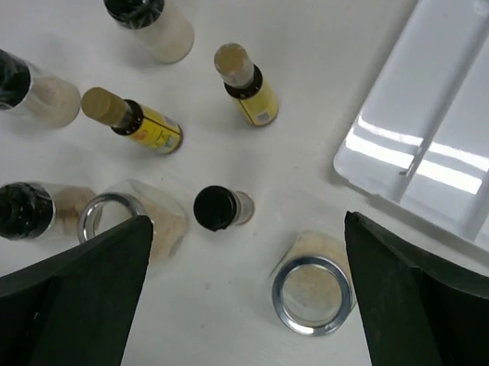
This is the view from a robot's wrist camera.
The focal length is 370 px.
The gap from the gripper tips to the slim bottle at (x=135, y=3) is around 301 millimetres.
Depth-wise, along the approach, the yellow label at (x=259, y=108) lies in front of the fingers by 210 millimetres.
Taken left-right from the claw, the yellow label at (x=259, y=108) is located 6 millimetres to the right.
